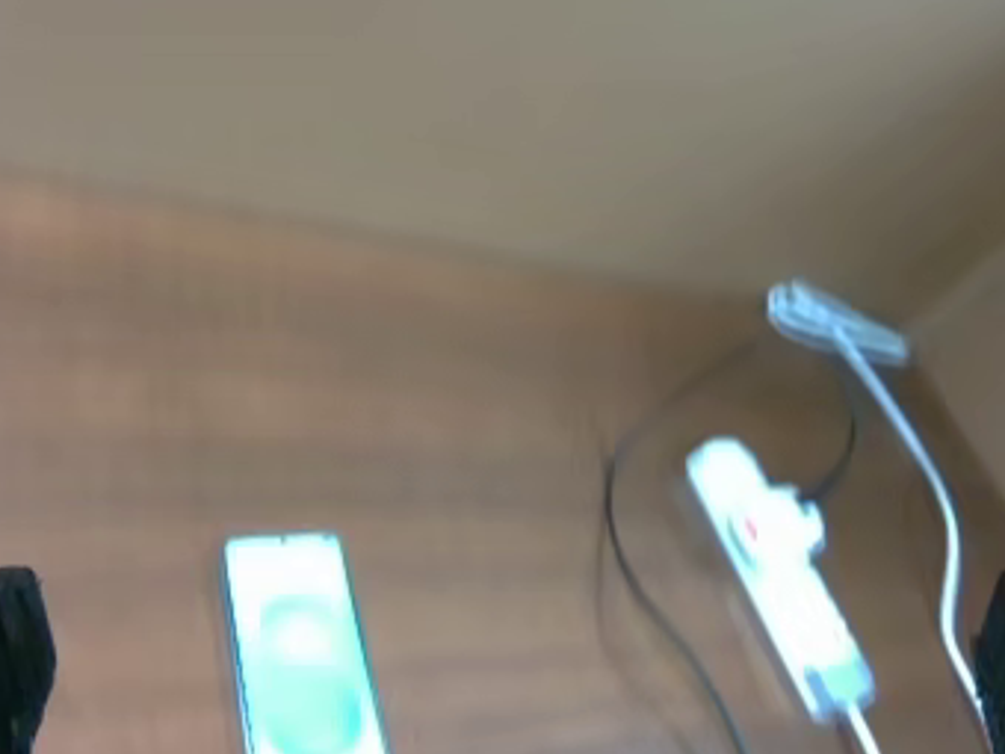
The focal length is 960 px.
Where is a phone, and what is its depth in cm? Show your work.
Position in the image: (305, 687)
Opposite edges: (238, 680), (367, 665)
Size in the image = √((367 − 238)² + (680 − 665)²) = 130 px
True size ≈ 6.8 cm
Distance from the camera = focal length × true size ÷ size in the image = 960 × 6.8 ÷ 130 = 50.2 cm
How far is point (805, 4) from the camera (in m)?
0.702
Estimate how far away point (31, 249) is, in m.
0.591
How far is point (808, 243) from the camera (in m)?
0.942
